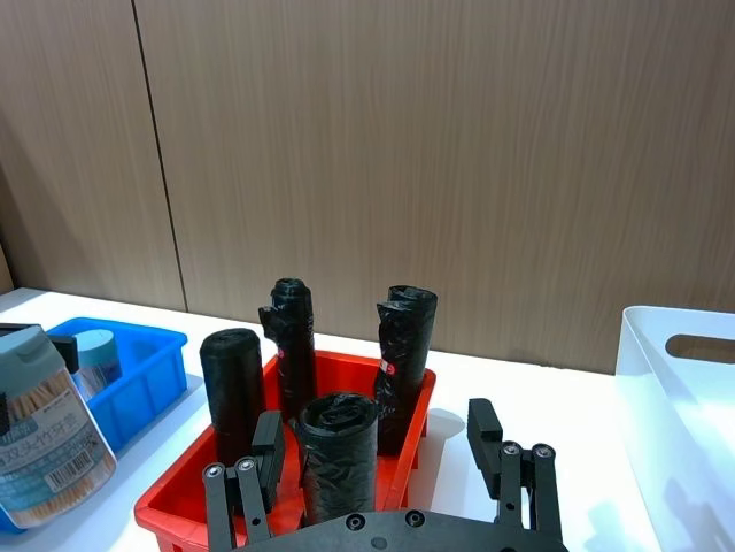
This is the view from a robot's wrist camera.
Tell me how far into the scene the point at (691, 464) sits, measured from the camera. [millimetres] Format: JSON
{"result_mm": 298}

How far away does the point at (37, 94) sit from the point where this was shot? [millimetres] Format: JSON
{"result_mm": 687}

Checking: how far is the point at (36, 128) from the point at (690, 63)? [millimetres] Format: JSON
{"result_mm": 884}

